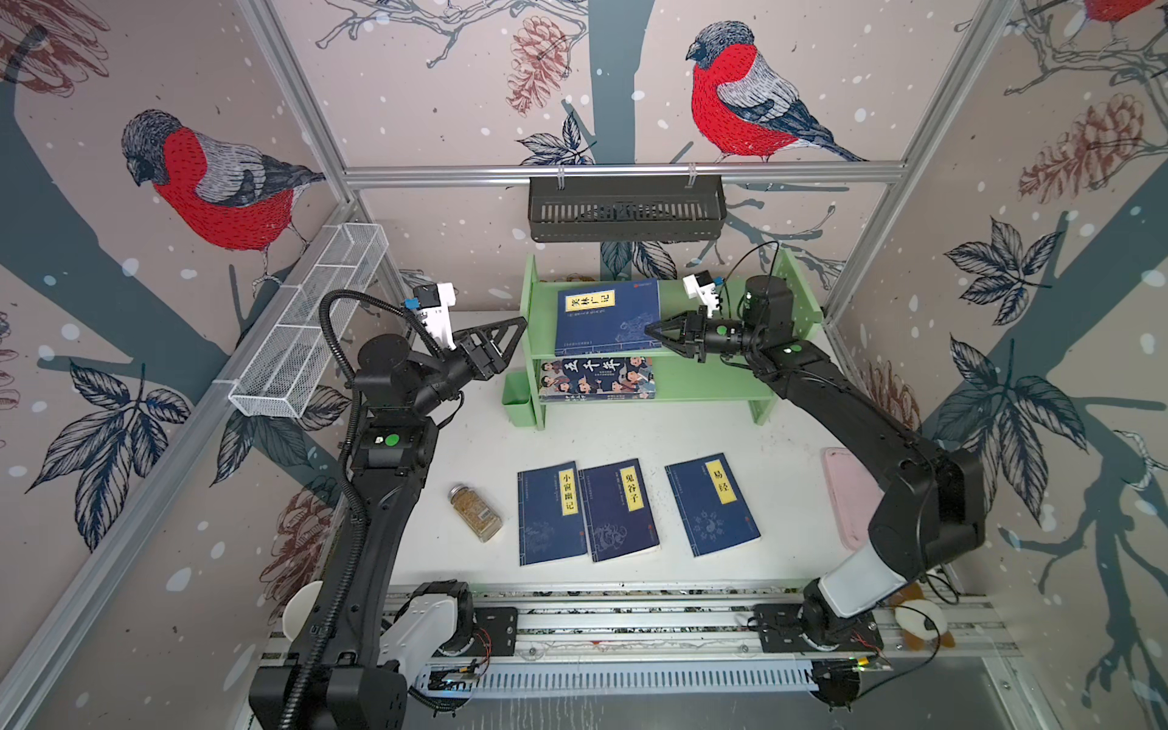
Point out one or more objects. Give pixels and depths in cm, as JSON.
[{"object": "colourful illustrated large book", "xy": [577, 378], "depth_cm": 90.4}, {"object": "black hanging basket", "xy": [556, 212], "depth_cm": 94.8}, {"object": "aluminium base rail", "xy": [638, 637], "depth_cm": 74.8}]
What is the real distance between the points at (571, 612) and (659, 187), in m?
0.844
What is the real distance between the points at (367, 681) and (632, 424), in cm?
69.2
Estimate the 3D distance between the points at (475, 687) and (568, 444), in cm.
44.9
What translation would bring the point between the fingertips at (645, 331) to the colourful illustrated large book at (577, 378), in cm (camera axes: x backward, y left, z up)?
-15.5, 12.2, -8.9
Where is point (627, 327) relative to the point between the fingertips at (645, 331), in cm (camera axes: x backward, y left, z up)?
-1.0, 3.0, 0.8
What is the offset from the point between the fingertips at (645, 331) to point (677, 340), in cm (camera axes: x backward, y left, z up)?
4.4, -4.6, -1.7
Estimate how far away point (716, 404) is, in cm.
104.0
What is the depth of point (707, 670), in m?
0.713
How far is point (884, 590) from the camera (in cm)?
54.3
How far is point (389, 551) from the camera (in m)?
0.455
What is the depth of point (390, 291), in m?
1.175
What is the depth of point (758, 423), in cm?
98.6
